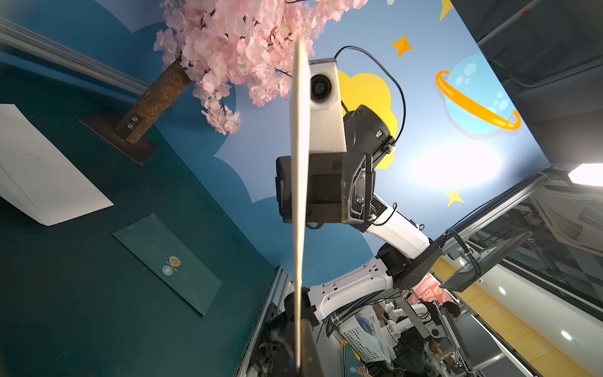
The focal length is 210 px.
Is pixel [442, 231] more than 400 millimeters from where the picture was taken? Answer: yes
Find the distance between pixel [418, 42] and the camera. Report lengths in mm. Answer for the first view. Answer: 639
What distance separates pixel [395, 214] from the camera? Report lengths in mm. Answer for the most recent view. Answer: 375
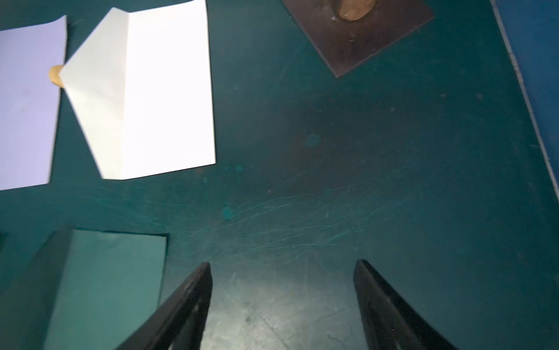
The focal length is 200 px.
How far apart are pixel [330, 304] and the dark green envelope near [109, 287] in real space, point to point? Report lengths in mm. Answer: 227
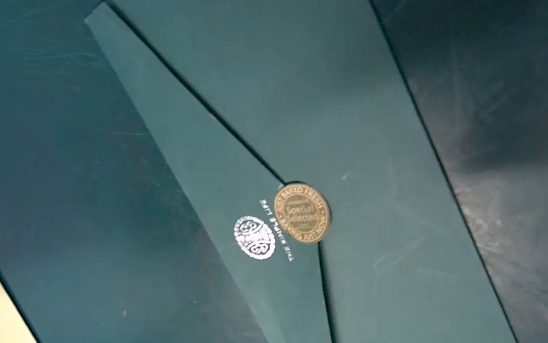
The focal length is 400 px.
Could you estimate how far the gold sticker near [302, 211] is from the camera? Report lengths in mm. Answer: 161
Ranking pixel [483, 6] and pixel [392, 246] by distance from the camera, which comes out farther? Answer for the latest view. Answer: pixel [392, 246]
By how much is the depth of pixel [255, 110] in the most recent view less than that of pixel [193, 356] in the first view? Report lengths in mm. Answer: 202
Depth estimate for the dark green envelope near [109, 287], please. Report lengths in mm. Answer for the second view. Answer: 204
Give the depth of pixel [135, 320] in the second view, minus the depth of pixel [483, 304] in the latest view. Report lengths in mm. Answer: 58
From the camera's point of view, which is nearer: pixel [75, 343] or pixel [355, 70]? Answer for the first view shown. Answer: pixel [75, 343]
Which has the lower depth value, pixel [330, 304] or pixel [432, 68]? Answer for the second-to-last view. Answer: pixel [330, 304]
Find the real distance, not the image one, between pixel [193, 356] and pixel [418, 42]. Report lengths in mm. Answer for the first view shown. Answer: 930
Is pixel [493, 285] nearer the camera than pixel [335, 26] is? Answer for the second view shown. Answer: yes
